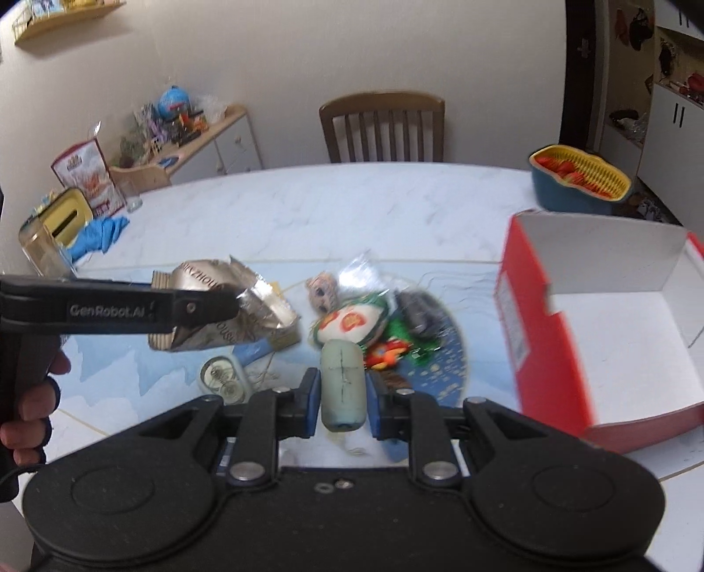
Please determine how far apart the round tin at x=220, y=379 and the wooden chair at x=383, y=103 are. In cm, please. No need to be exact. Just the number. 109
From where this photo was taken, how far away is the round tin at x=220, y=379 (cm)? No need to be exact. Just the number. 31
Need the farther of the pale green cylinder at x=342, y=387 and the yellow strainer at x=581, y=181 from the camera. yellow strainer
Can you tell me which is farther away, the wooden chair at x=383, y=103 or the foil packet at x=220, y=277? wooden chair
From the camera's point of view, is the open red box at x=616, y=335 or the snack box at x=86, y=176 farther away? snack box
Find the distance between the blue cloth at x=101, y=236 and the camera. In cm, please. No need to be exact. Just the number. 58
